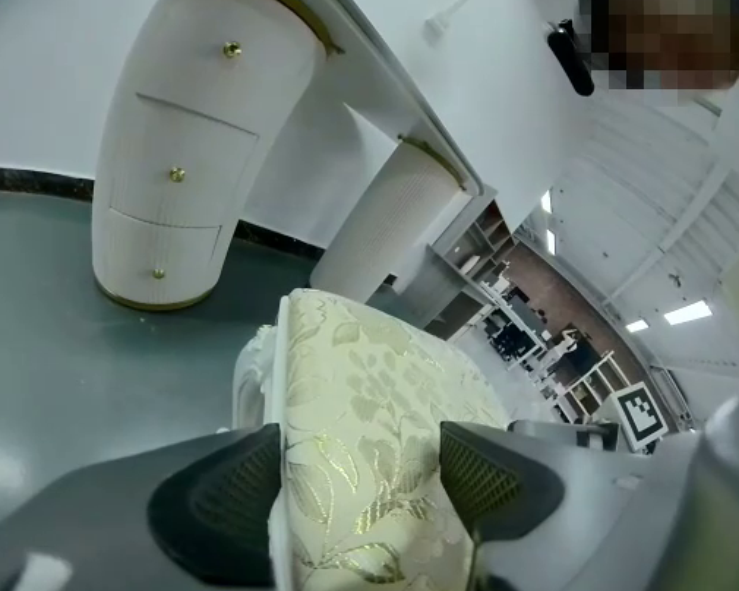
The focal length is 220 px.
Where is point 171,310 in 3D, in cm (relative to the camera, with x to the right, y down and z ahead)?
(-51.3, 2.8, 45.5)

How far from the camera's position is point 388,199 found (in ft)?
2.44

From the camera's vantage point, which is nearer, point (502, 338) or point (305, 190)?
point (305, 190)

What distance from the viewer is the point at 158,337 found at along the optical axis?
1.251 feet

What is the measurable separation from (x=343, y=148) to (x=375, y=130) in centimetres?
17.2

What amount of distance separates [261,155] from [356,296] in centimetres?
63.1

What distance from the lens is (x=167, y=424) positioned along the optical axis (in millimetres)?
274

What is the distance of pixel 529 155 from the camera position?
142.9 cm

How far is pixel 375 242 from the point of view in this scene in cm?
81.0

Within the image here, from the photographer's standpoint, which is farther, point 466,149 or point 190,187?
point 466,149

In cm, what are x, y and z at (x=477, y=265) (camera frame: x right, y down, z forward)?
(104.3, -30.3, 203.2)

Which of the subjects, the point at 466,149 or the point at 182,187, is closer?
the point at 182,187

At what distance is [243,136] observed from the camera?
0.33 metres

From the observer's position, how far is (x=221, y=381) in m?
0.42

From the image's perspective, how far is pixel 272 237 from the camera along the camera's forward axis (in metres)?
1.02

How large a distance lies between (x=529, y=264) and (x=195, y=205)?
6.19 meters

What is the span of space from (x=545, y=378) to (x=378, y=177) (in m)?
5.96

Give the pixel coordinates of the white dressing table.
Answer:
(214, 108)
